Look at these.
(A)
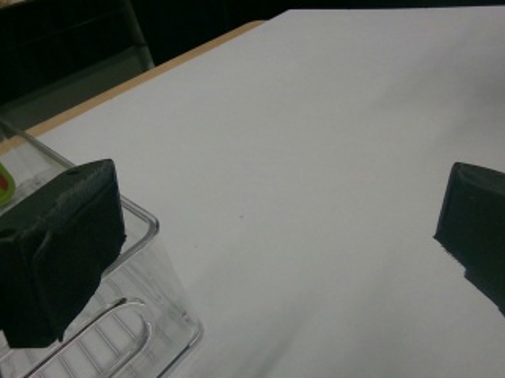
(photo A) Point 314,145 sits 0.28 m from the camera.
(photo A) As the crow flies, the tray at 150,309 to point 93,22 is 1.94 m.
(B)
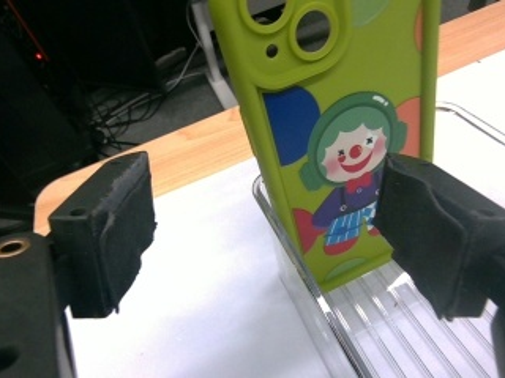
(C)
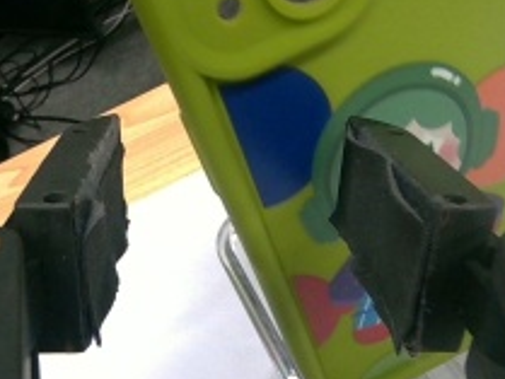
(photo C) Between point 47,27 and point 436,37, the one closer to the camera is point 436,37.
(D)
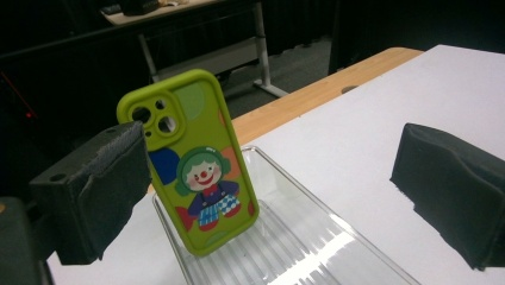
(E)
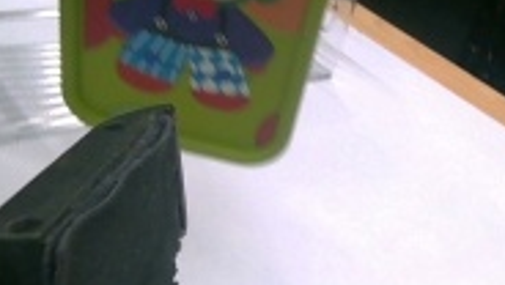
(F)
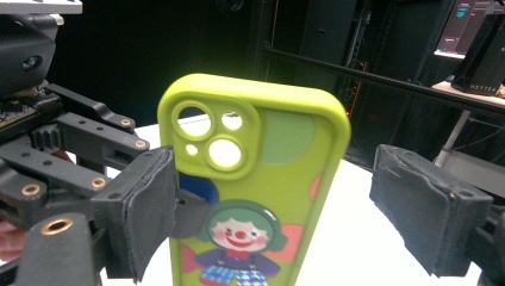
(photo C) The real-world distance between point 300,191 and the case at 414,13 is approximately 0.04 m.
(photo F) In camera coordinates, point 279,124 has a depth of 0.10 m.
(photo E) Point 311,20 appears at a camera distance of 0.17 m.
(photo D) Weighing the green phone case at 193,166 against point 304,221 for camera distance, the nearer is the green phone case at 193,166.
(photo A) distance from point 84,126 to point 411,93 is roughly 0.35 m
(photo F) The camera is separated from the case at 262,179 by 0.11 m.
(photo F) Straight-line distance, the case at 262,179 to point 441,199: 0.07 m.
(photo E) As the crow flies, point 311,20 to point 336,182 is 0.20 m.
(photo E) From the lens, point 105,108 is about 0.20 m away.
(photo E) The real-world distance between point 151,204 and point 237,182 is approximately 0.26 m.
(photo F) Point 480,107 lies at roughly 0.89 m from the camera.
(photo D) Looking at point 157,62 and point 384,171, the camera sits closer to point 384,171.
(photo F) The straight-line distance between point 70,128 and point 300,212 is 0.13 m.
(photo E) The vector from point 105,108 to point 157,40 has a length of 0.03 m.
